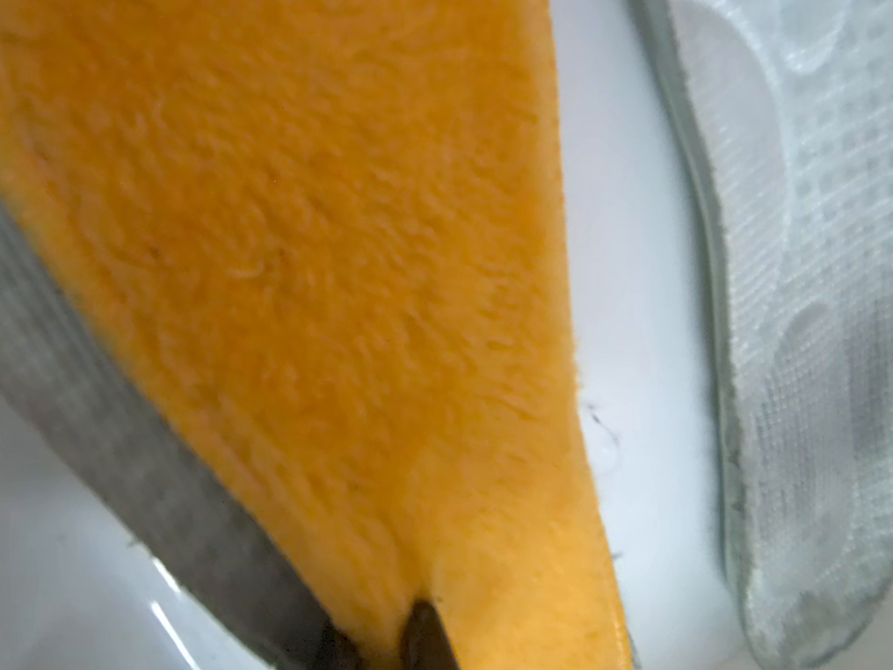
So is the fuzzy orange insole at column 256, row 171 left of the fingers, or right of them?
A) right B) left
B
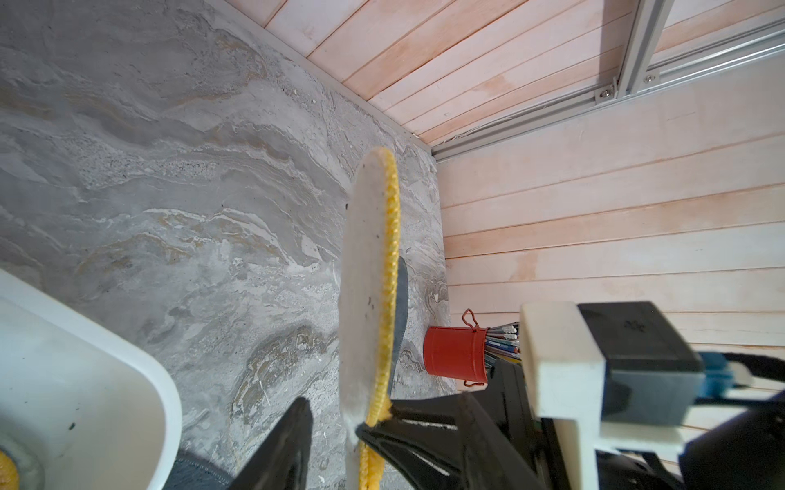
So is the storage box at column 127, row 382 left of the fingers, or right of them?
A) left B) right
A
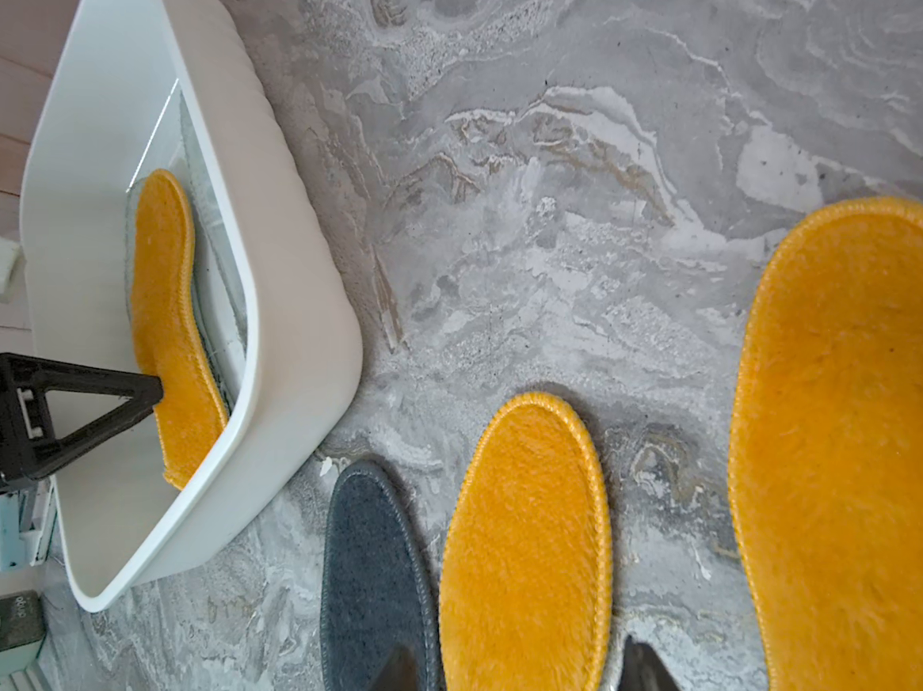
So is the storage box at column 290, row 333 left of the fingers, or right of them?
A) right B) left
B
